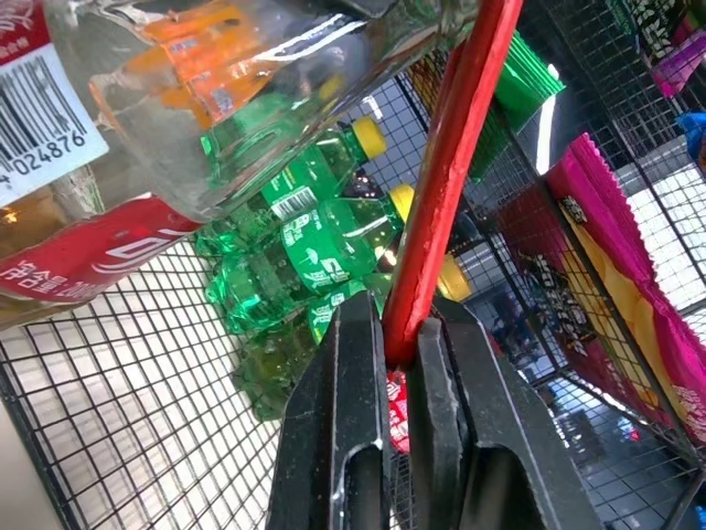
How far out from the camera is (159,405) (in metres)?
0.21

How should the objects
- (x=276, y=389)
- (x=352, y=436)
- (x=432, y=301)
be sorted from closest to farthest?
(x=352, y=436) < (x=432, y=301) < (x=276, y=389)

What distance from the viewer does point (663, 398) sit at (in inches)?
7.56

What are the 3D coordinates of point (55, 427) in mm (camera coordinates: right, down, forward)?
(-104, 58, 152)

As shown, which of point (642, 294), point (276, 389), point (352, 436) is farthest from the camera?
point (276, 389)

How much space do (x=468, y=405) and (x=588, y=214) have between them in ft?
0.49

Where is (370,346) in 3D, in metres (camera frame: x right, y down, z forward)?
(0.003, 0.014, 0.073)

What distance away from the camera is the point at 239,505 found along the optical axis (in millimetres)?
224

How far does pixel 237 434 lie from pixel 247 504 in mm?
40

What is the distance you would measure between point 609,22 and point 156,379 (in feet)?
1.27

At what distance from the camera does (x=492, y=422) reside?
0.200 ft

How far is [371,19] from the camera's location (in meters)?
0.07

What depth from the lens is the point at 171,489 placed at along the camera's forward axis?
0.618 ft

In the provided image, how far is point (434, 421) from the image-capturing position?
64 mm

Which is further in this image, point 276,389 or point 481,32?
point 276,389

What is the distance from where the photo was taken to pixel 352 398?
64 millimetres

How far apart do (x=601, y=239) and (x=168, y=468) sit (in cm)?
21.4

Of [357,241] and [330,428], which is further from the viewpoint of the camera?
[357,241]

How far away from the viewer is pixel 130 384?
7.74 inches

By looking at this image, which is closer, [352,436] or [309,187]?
[352,436]

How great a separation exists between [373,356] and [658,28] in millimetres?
335

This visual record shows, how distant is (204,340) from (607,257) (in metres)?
0.23

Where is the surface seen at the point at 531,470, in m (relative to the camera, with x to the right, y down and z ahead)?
(0.023, 0.027, 0.056)
